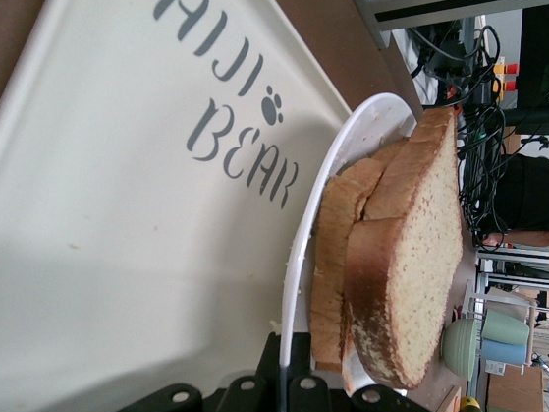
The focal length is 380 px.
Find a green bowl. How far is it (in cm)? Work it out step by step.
Pixel: (460, 334)
Edge pixels: (458, 320), (458, 375)
Span in pixels = 375 - 320 = 55 px
Actual span: about 10.5 cm
Depth = focal length * actual span / span in pixels = 380 * 10.5 / 55 = 72.5 cm
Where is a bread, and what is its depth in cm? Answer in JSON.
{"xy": [403, 251], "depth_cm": 16.0}
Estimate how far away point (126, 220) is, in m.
0.13
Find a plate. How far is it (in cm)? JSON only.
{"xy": [383, 118], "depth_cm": 20.7}
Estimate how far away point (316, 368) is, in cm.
17.2
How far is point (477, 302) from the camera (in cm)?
105.8
